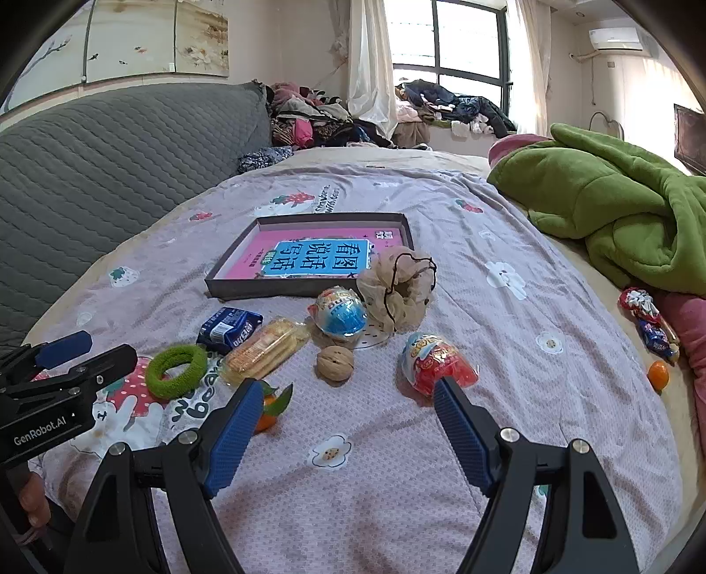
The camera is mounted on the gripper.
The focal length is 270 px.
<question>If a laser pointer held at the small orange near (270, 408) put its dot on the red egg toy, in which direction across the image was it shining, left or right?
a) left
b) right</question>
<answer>b)</answer>
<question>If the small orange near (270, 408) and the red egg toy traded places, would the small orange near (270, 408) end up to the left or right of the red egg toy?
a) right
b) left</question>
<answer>a)</answer>
